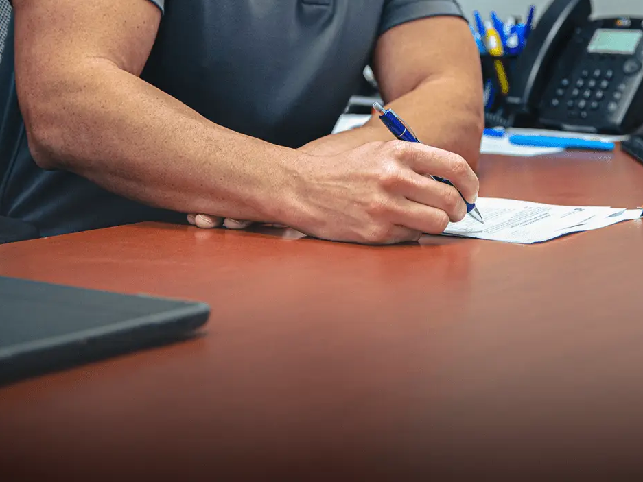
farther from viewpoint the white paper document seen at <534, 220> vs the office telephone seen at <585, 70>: office telephone
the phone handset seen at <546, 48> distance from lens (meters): 2.34
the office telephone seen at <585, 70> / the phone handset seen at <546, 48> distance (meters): 0.08
